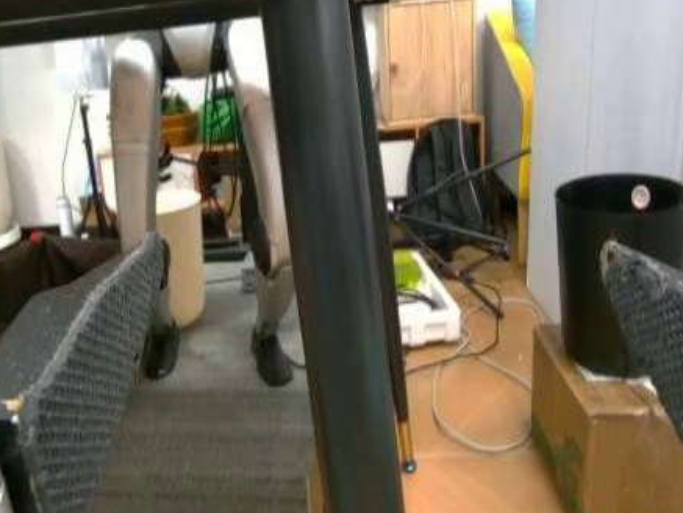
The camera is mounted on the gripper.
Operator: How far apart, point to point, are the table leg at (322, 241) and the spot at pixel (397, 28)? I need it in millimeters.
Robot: ~2003 millimeters.
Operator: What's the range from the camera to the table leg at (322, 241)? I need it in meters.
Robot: ~0.28 meters.
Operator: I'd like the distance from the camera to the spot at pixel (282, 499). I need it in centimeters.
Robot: ~94 centimeters.
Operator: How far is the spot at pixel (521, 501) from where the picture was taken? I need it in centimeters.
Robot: ~101 centimeters.
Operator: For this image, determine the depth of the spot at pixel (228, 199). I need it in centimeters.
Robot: ~226 centimeters.
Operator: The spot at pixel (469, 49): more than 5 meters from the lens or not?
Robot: No.
